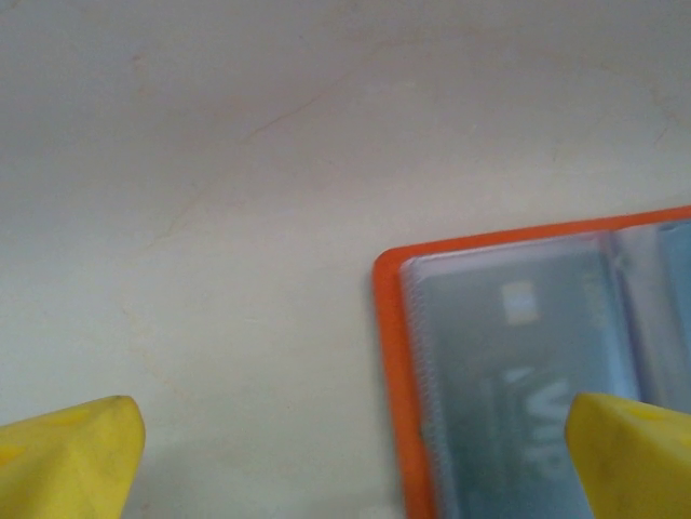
What's the distance to pixel (328, 429) from the camera position?
Answer: 4.8 in
How far does the camera sit from pixel (225, 386)?
Answer: 4.8 in
Q: distance between pixel (205, 160) and pixel (287, 171)?
Answer: 1.0 in
7 in — is pixel (287, 171) closer than that to the camera? (yes/no)
Answer: yes
